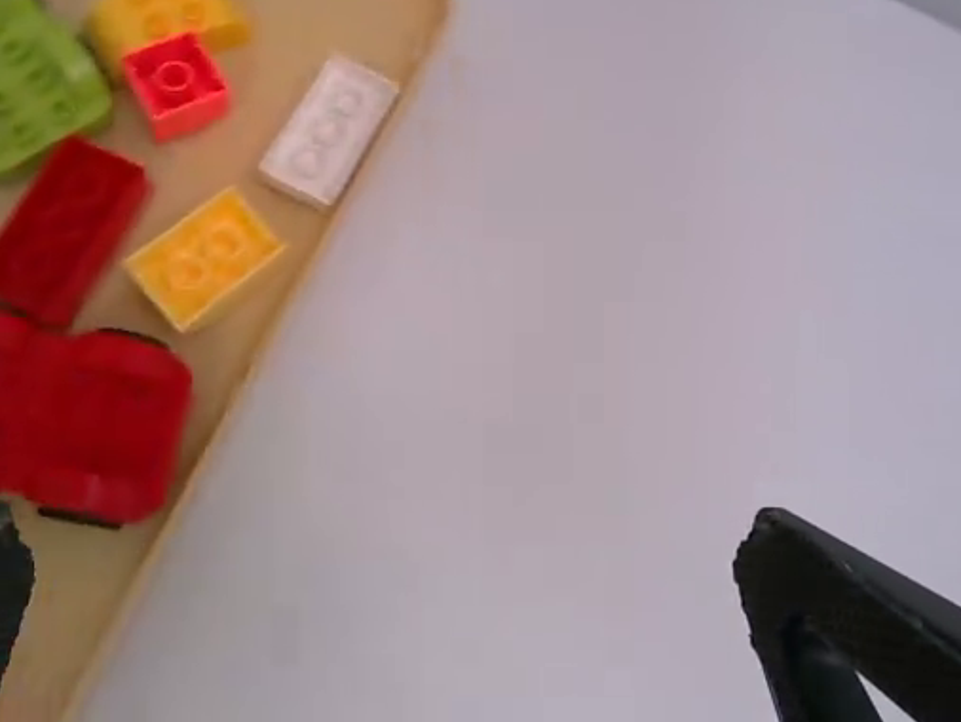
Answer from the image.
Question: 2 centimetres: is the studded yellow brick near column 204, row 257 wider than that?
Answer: yes

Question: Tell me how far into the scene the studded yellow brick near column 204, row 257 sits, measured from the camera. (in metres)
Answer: approximately 0.262 metres

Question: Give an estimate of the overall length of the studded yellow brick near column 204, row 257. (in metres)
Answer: approximately 0.048 metres

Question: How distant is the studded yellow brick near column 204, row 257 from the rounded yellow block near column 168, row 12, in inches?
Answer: approximately 4.2 inches

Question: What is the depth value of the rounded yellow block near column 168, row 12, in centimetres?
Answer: approximately 29.7 centimetres

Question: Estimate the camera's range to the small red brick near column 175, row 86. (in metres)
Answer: approximately 0.294 metres

